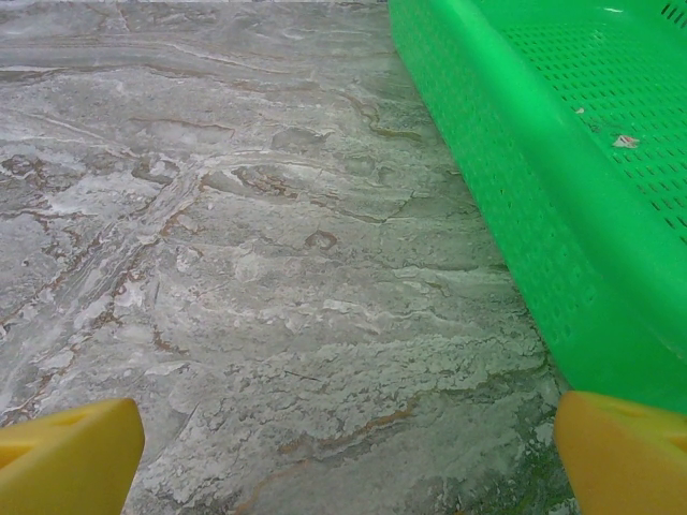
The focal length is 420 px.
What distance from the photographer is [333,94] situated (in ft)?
0.896

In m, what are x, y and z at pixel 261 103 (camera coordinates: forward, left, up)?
(0.267, 0.053, 0.099)

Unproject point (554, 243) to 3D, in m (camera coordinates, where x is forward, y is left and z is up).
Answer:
(0.138, -0.069, 0.005)

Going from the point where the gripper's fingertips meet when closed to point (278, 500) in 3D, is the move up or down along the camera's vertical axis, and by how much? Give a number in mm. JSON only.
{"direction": "down", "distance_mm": 43}

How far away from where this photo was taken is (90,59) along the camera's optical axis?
0.297 m

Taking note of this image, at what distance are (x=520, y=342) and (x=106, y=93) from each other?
28.7cm

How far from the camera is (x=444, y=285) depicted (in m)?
0.185

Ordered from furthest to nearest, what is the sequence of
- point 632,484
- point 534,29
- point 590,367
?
point 534,29 → point 590,367 → point 632,484

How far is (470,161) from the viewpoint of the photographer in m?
0.194

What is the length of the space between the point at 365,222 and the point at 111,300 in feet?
0.392

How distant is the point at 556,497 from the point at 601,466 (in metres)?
0.072

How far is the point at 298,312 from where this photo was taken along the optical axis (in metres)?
0.177

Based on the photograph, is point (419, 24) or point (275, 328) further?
point (419, 24)

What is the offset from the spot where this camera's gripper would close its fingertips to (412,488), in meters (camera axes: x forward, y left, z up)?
(0.044, -0.021, -0.041)

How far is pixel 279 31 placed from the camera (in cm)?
32.5

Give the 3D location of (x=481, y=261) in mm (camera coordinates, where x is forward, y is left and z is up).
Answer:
(193, -63, -2)

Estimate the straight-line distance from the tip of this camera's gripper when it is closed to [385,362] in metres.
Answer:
0.072

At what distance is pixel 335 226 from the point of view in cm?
20.5

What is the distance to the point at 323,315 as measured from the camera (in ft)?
0.576

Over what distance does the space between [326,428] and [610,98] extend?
26.4 centimetres

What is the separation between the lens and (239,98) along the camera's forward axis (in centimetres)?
27.0

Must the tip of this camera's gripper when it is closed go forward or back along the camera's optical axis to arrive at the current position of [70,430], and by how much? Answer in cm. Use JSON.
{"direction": "back", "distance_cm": 1.8}

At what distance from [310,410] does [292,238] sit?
0.082 m

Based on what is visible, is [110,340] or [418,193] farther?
[418,193]

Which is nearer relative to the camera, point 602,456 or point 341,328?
point 602,456

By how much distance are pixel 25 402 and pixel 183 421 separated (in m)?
0.060

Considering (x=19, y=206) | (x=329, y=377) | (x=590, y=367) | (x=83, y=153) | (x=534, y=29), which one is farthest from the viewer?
(x=534, y=29)
